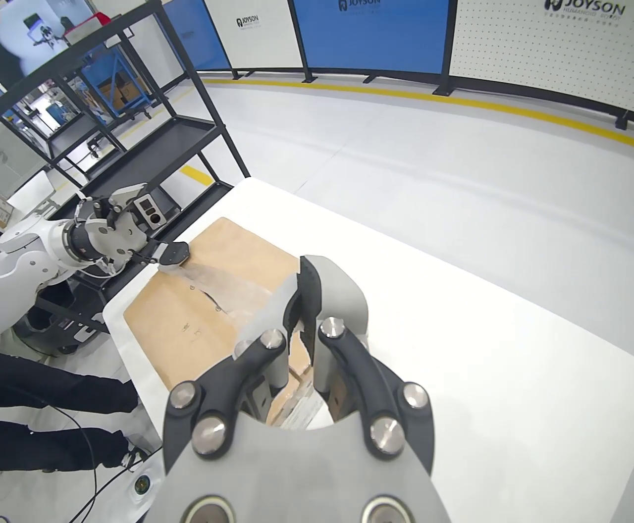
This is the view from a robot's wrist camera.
Operator: Depth of the tape at (233, 288) from the viewer? Tell me briefly.
Robot: The tape at (233, 288) lies at roughly 34.0 cm from the camera.
Operator: Is point (232, 197) farther from the camera than point (562, 395), or is it the other way around? Tell me briefly.
Robot: Of point (232, 197) and point (562, 395), the more remote from the camera is point (232, 197).
Operator: Which of point (296, 172) and point (544, 331) is at the front, depth-wise? Tell me briefly.
Robot: In the comparison between point (296, 172) and point (544, 331), the closer to the camera is point (544, 331).
Operator: So is point (188, 181) further from the camera than 74 cm, would you say?
Robot: yes
Operator: Need depth of point (268, 358) from the camera. Tell me briefly.
Robot: Looking through the camera, point (268, 358) is about 7.6 cm away.
Operator: How far away does point (317, 32) sit from the point where this was shot? Tell me briefly.
Robot: Seen from the camera, point (317, 32) lies at a depth of 207.2 cm.
Operator: Can you estimate how far point (317, 32) is from the tape at (233, 288)? Tell me briefly.
Robot: Straight-line distance, the tape at (233, 288) to point (317, 32): 277.1 cm.
